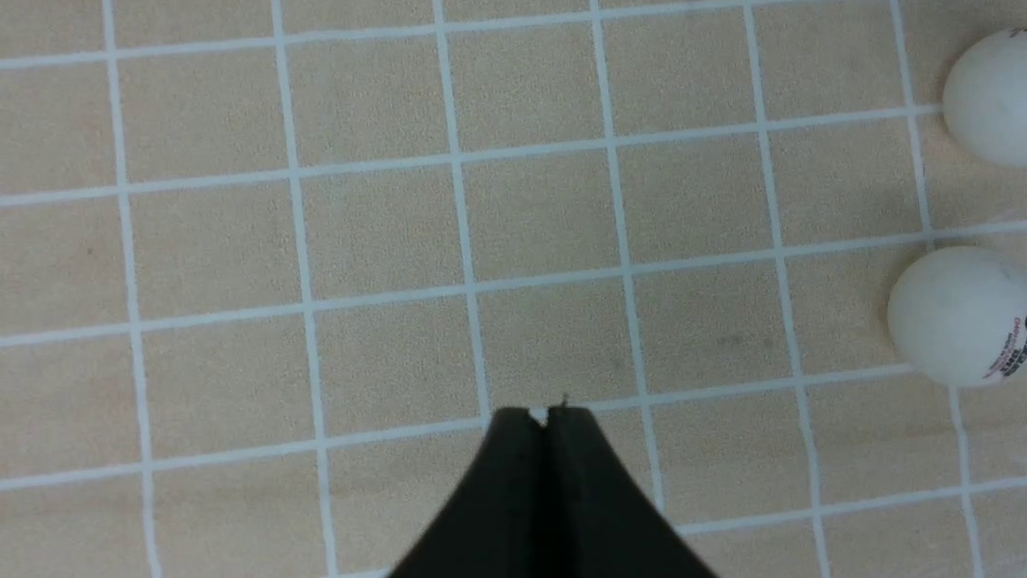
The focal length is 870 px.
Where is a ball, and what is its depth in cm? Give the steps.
Pixel: (1023, 78)
Edge pixels: (1021, 28), (1021, 165)
Apparent size = 165 - 28 = 137 px
Physical size: about 3.8 cm
Distance = focal length * physical size / apparent size = 870 * 3.8 / 137 = 24.1 cm
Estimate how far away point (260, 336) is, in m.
0.250
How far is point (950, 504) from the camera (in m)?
0.265
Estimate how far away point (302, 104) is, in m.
0.256
